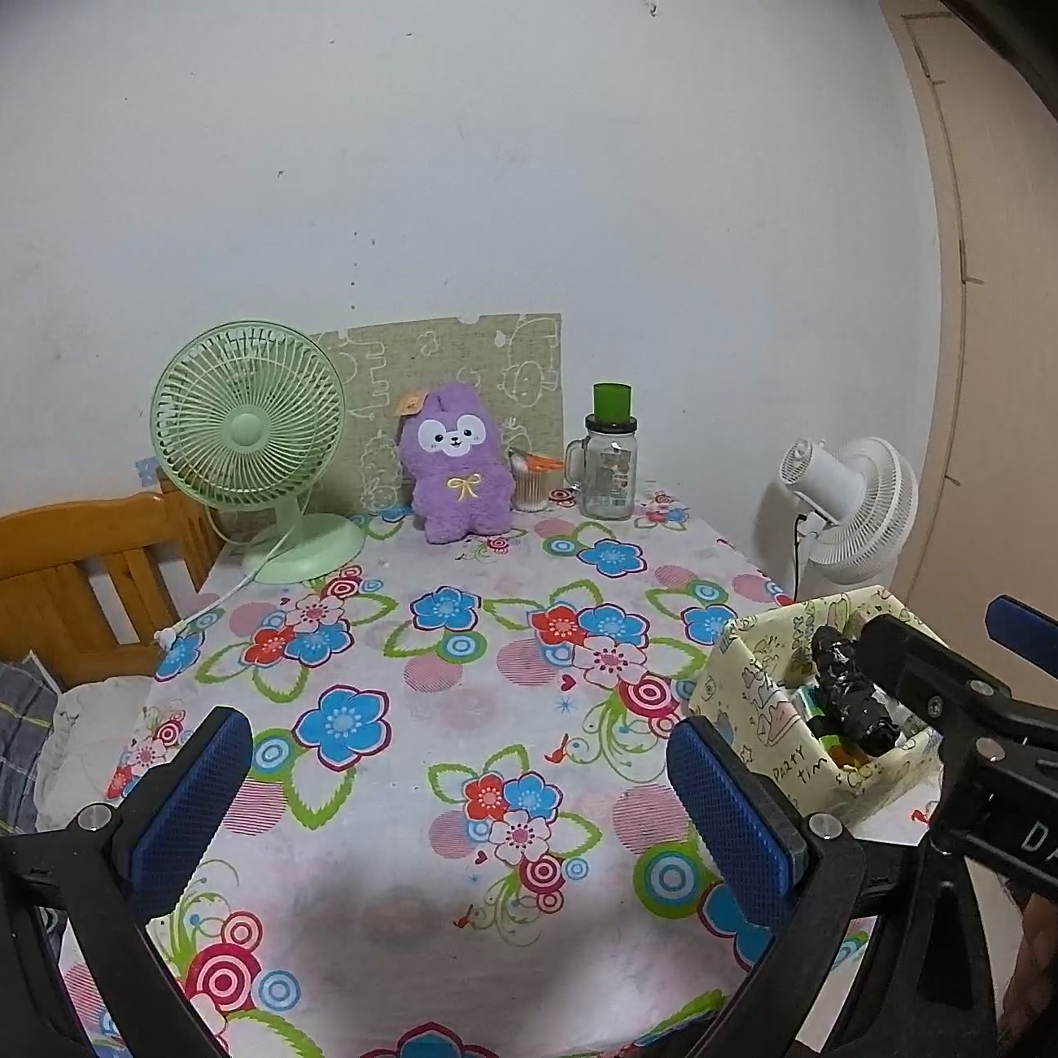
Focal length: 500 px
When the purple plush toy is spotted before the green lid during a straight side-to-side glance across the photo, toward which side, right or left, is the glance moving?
Right.
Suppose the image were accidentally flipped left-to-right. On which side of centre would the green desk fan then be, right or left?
Right.
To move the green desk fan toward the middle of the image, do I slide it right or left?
Right.
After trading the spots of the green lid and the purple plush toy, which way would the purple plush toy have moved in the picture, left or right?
Right.
